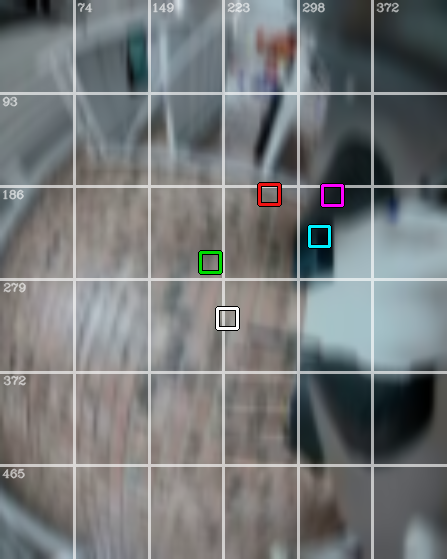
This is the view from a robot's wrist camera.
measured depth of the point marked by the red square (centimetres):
68.6
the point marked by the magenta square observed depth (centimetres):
6.1
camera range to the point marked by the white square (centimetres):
50.5
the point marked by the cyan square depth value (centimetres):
45.2
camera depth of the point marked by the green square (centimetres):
55.8
